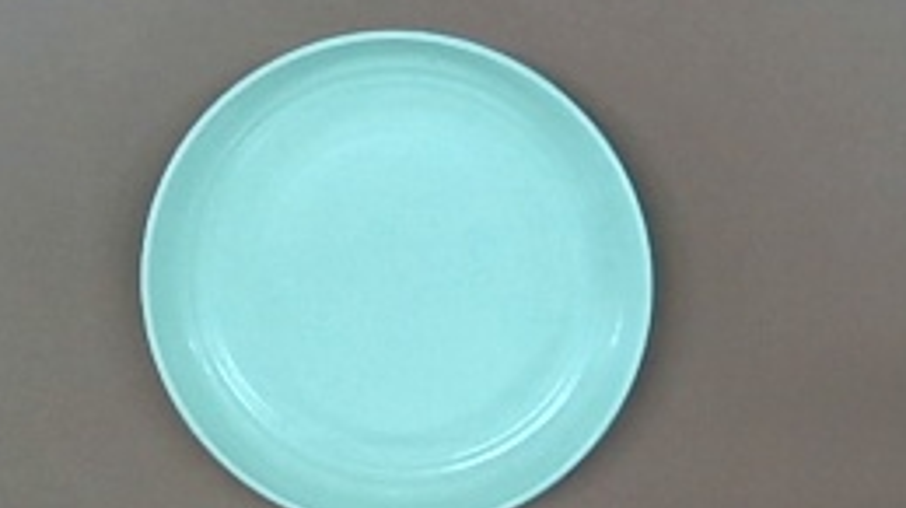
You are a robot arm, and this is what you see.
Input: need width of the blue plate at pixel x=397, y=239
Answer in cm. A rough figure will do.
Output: 20 cm
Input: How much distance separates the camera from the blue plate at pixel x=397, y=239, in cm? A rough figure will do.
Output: 55 cm
